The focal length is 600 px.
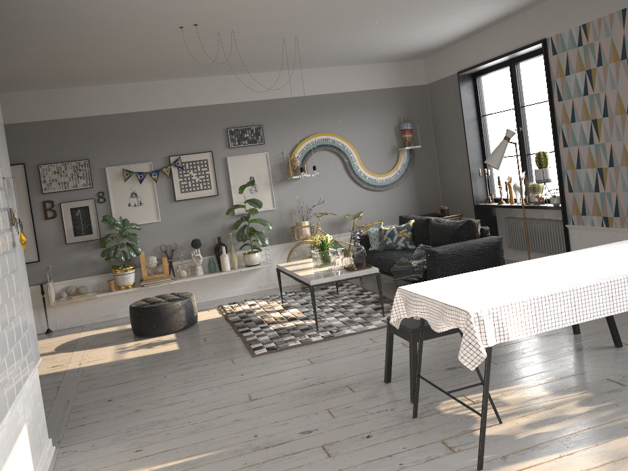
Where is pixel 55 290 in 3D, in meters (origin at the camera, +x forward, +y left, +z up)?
(7.64, 3.24, -0.68)

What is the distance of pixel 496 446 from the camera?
3157mm

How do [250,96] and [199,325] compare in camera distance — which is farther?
[250,96]

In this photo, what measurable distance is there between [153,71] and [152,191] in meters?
1.57

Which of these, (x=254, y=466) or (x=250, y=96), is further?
(x=250, y=96)

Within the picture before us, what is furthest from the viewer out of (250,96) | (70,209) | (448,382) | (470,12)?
(250,96)

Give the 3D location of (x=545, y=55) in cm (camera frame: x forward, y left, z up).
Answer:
(628, -250, 194)

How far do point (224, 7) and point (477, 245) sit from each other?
346 cm

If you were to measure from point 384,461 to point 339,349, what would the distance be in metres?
2.03

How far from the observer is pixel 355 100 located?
861 cm

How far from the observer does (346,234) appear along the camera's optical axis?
868 cm

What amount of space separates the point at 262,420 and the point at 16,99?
5585mm

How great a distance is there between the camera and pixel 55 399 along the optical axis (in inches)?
195

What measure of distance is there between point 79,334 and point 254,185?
9.47 ft

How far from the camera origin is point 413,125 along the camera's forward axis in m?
8.90

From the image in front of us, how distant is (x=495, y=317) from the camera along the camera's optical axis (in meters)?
2.87

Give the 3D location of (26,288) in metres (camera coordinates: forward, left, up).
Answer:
(3.75, 1.77, -0.33)

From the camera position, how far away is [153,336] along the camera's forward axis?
6.62m

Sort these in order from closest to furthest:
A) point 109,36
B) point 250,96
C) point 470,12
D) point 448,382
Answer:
point 448,382 < point 109,36 < point 470,12 < point 250,96

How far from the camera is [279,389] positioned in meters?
4.44

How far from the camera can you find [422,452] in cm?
321

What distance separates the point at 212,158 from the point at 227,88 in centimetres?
99

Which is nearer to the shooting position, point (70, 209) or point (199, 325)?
point (199, 325)
